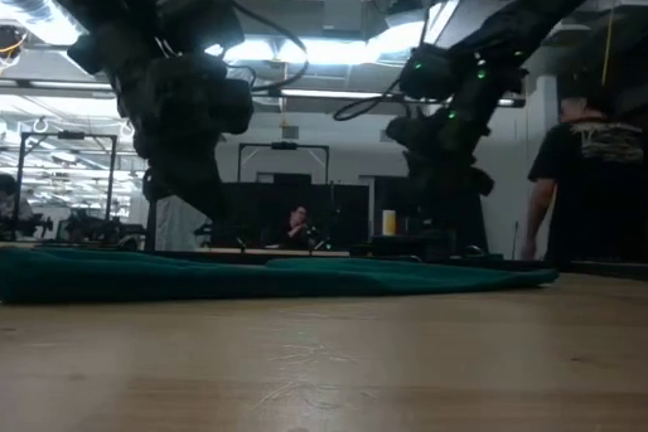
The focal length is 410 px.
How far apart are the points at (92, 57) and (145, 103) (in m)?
0.144
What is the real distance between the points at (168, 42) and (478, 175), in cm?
41.6
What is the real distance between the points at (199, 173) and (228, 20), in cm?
14.9
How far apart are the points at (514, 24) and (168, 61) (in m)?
0.410
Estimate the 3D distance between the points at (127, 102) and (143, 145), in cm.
3.8
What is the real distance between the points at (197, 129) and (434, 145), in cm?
27.4
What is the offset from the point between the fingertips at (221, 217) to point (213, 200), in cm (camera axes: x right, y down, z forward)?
-0.5, -1.4, -0.5
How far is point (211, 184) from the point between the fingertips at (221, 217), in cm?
2.9
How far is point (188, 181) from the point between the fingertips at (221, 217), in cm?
4.0
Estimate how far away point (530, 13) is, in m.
0.486
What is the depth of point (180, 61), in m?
0.290
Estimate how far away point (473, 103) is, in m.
0.512
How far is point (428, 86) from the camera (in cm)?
55.1
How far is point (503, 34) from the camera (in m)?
0.492
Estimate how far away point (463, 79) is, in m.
0.529
